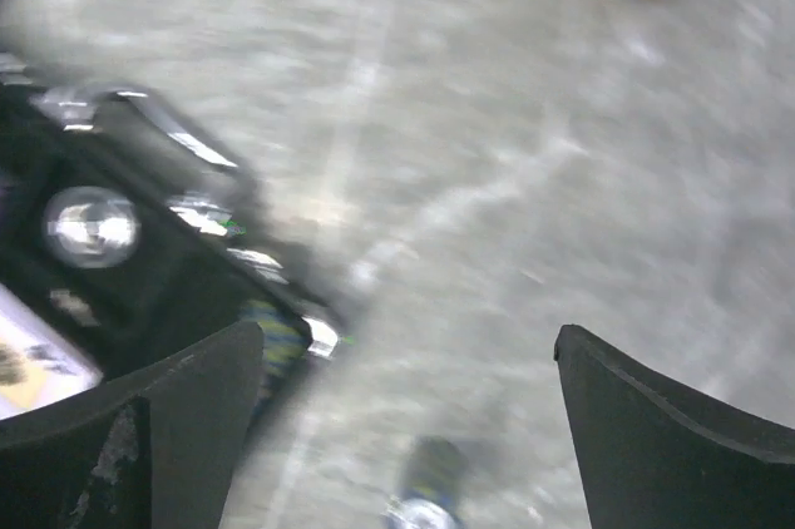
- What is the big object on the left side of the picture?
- It's a black case with a handle and shiny metal fittings.
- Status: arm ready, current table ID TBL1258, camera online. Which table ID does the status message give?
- Table ID TBL1258
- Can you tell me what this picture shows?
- It's a blurry view past two dark gripper fingers of a black case with shiny metal fittings on a mottled grey surface, with a small dark object with a shiny end near the bottom.
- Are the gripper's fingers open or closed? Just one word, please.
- Open
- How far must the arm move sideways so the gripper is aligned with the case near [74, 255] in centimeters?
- 21.3 cm left
